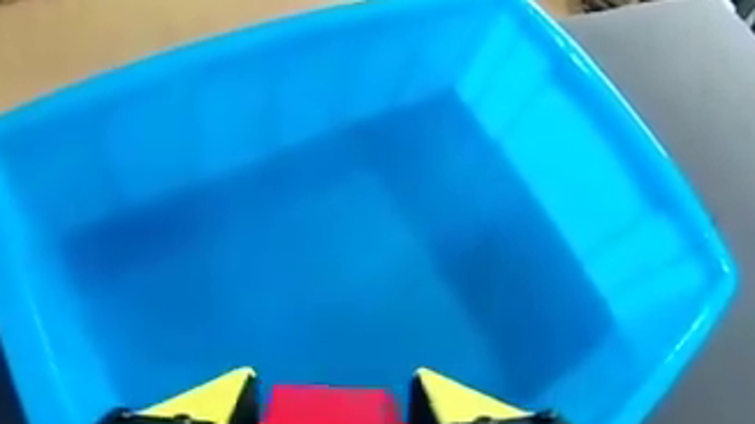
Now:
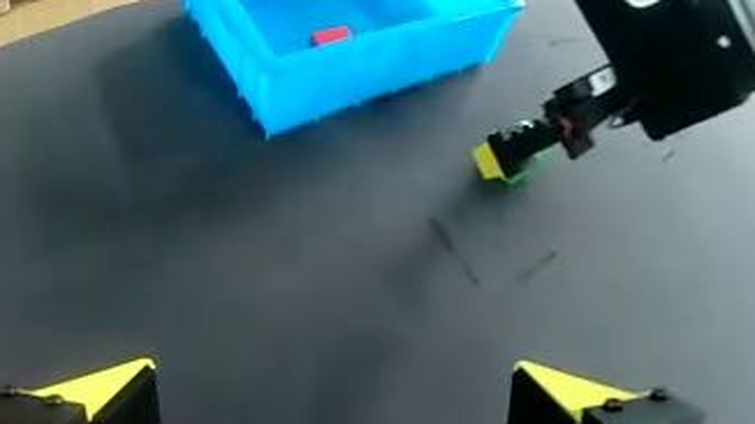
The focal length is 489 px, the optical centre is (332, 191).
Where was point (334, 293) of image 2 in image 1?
out of view
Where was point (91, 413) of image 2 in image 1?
on the gripper
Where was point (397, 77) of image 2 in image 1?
out of view
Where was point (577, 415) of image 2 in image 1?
on the gripper
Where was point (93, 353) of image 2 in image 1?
out of view
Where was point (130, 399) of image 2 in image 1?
on the gripper
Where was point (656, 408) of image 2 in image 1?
on the gripper
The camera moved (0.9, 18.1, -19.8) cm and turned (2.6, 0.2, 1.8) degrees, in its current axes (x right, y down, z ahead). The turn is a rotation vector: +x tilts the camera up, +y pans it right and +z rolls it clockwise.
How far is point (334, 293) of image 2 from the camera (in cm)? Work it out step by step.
In image 1: out of view, so can't triangulate
Depth by eye ≈ 27.1 cm
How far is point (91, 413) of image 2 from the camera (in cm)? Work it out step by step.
In image 1: it moves with the camera, so can't triangulate
Depth by eye ≈ 7.5 cm
